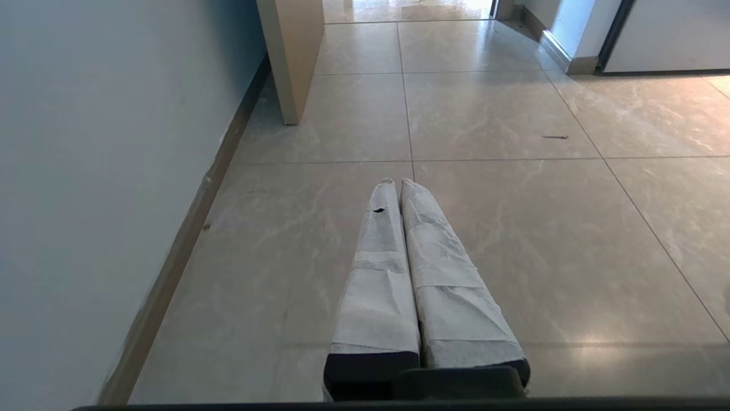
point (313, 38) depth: 1.69 meters
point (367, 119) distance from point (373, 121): 0.03 meters
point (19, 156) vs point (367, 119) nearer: point (19, 156)
